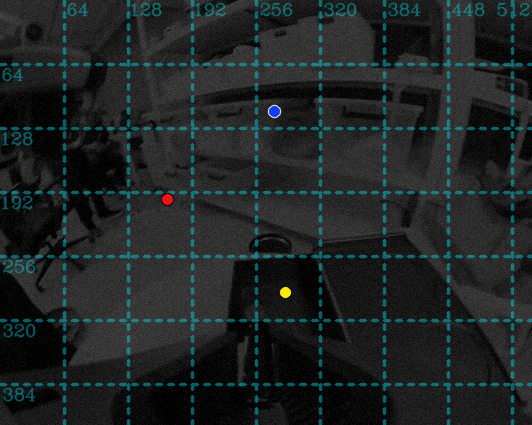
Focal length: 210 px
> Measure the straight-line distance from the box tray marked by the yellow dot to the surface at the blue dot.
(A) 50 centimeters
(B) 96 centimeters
(B) 96 centimeters
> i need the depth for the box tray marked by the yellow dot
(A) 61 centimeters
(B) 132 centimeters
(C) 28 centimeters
(C) 28 centimeters
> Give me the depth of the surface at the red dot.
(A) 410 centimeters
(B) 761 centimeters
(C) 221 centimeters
(C) 221 centimeters
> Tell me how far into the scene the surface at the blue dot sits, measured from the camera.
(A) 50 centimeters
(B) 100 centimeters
(B) 100 centimeters
